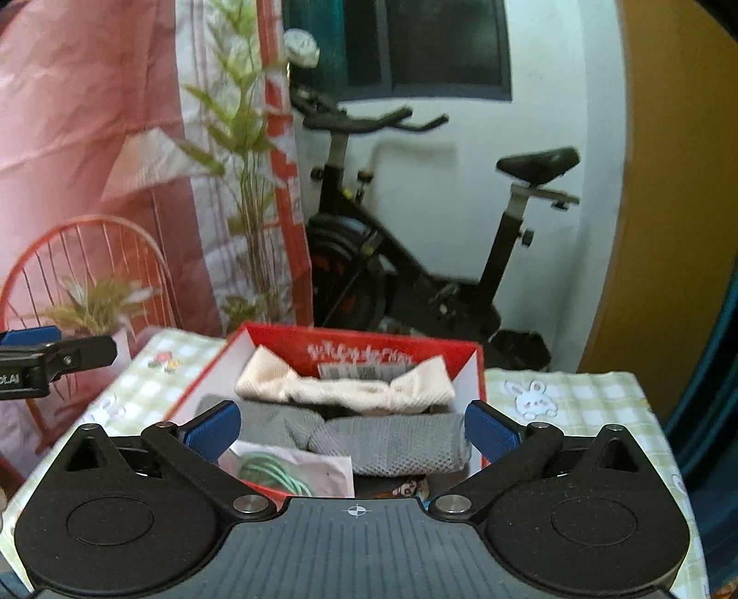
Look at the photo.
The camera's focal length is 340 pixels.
Prompt: Locate a rolled grey towel and estimate the distance from the camera (cm). Write null for anything that's not in the picture.
Response: (391, 445), 28.1 centimetres

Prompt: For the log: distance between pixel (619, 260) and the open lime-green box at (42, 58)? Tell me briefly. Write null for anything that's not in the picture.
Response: null

Prompt: Check whether the distance from the camera to the exercise bike at (414, 286) exceeds 190 centimetres. Write null for anything that's not in the picture.
Response: nope

Prompt: Find a red cardboard box and give the pixel. Write null for anything that's not in the picture.
Response: (477, 368)

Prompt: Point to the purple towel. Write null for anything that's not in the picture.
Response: null

